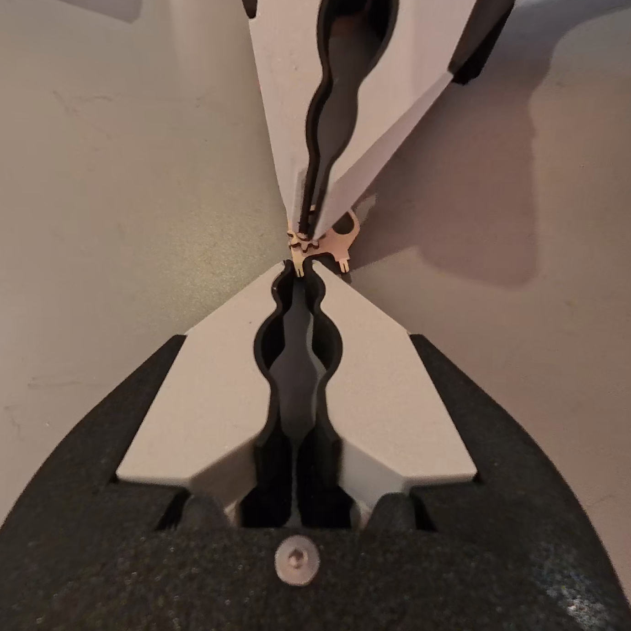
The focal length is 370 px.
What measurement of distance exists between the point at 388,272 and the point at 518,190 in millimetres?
70

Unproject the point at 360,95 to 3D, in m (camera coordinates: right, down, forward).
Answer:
(0.013, -0.065, 0.107)

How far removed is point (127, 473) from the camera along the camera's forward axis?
6.4 cm

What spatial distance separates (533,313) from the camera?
0.499 feet

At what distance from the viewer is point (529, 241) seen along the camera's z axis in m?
0.159

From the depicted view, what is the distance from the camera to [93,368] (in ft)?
0.470

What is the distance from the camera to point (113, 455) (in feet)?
0.219

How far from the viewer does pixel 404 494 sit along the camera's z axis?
0.063 metres

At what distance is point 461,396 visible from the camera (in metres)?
0.081

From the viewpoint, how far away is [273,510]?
0.134 metres

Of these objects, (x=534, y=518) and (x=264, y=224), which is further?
(x=264, y=224)

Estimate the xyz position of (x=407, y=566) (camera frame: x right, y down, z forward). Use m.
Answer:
(0.012, 0.033, 0.051)

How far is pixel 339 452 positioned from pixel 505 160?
158mm

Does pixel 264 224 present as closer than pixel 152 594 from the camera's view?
No

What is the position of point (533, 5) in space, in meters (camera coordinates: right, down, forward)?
(0.111, -0.158, 0.187)

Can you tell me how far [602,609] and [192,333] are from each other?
0.091 meters

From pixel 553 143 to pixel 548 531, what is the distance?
0.173 m

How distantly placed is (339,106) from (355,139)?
74 millimetres

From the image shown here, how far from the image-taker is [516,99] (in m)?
0.174
